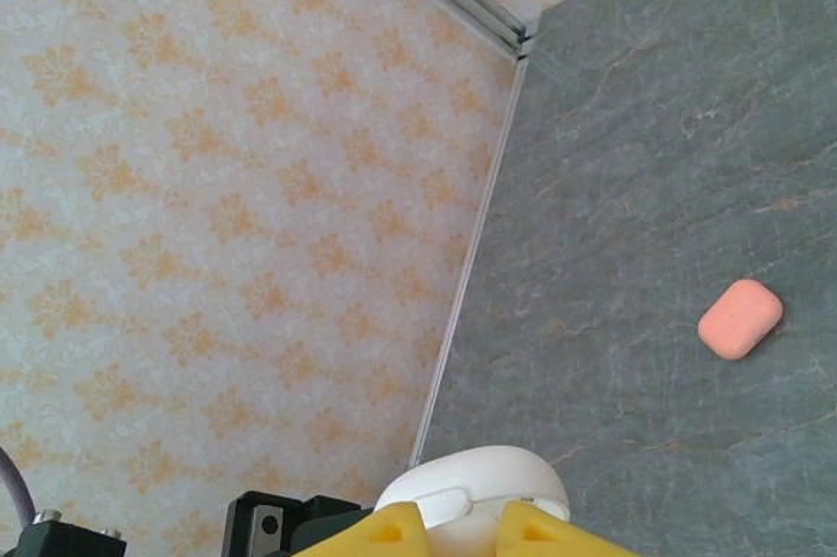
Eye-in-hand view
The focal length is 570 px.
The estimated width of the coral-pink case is 6 cm.
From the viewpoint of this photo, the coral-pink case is 42 cm away.
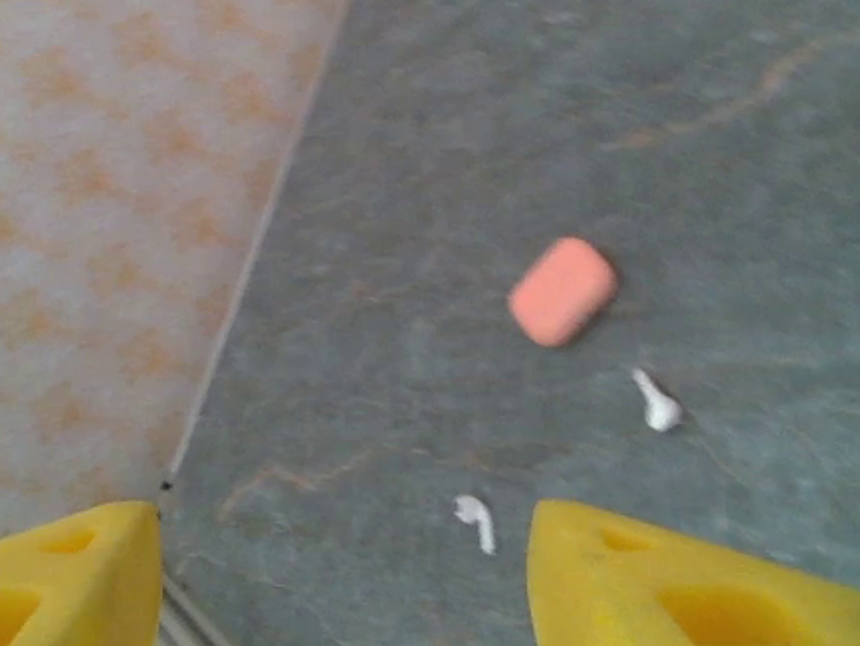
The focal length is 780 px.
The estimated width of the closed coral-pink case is 6 cm.
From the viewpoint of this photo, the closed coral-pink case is 42 cm away.
